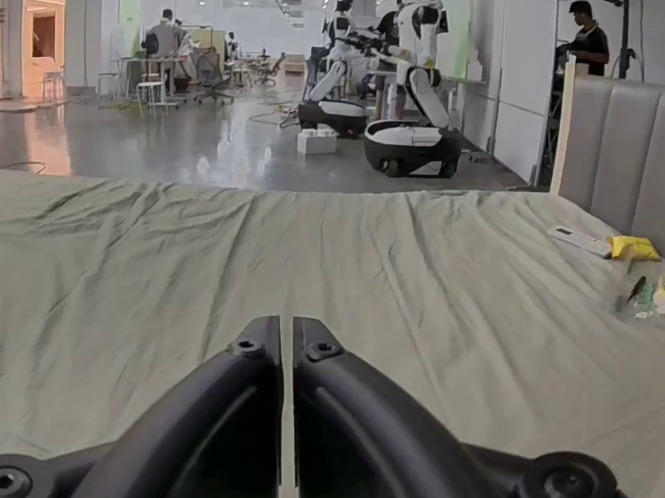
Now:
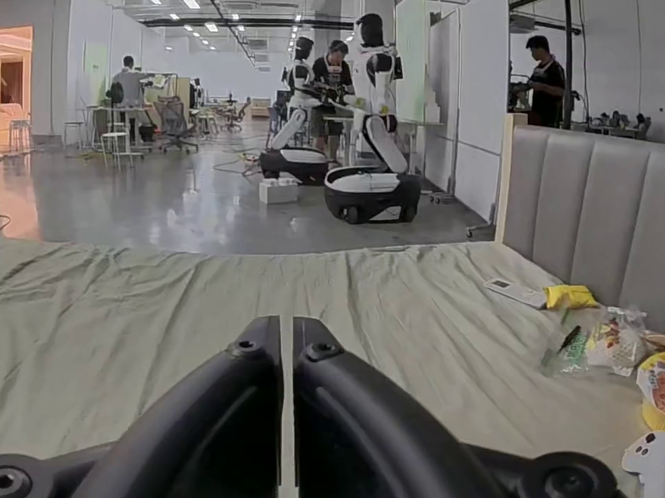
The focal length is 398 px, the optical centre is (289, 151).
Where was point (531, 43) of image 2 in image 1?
[575, 7]
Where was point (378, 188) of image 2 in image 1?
[420, 142]
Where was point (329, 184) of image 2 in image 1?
[370, 136]
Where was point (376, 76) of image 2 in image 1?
[421, 28]
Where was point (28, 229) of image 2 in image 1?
[63, 174]
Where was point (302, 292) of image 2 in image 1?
[366, 228]
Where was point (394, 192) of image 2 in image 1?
[437, 147]
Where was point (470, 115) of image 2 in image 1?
[513, 75]
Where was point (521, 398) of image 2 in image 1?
[601, 340]
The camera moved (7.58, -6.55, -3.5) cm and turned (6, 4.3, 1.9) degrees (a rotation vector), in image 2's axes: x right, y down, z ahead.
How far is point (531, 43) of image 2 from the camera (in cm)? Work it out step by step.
Same point in image 1: (575, 7)
Lens distortion: too large to triangulate
Estimated depth ≈ 363.5 cm
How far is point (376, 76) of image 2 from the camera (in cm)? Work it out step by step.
Same point in image 1: (421, 28)
Lens distortion: too large to triangulate
Estimated depth ≈ 276.6 cm
